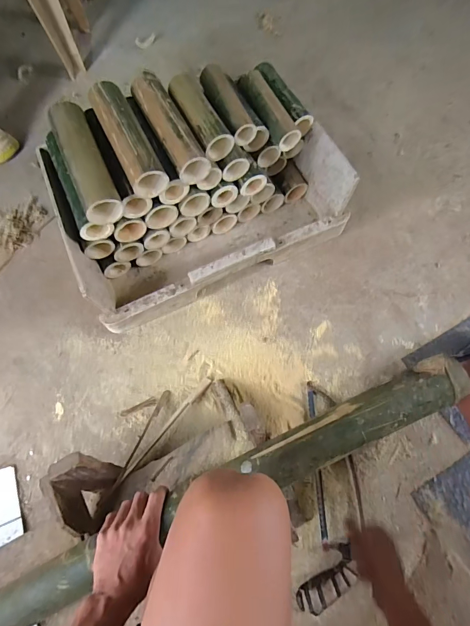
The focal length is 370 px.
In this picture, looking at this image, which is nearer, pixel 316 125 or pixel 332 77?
pixel 316 125

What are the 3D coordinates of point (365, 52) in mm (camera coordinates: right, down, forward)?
(421, -844, 1205)

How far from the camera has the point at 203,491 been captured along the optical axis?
0.373 meters

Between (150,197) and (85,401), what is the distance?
1.448 ft

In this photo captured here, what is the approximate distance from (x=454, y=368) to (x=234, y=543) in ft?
1.309

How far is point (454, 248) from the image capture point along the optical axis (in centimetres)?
94.4

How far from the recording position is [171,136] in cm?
67.4

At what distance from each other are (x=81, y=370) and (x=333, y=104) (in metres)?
1.007

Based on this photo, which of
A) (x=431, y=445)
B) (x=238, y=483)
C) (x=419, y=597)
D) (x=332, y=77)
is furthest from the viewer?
(x=332, y=77)

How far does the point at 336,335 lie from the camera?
2.752ft

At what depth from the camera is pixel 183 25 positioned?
4.133 feet

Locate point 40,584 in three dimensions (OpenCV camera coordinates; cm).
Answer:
(-27.0, 37.8, 51.9)

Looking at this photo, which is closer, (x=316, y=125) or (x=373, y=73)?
(x=316, y=125)

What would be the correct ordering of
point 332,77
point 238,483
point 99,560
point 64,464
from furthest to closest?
point 332,77 > point 64,464 > point 99,560 > point 238,483

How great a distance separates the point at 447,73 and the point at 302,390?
1115 mm

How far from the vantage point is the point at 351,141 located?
3.403ft

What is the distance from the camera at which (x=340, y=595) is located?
0.634 metres

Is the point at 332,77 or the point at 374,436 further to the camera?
the point at 332,77

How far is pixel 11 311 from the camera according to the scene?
0.850 meters

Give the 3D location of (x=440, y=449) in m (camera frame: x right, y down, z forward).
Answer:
(0.412, 0.275, 0.748)

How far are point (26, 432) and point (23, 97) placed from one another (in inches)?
37.84

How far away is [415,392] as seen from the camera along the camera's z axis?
532mm

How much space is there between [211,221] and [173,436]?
480mm
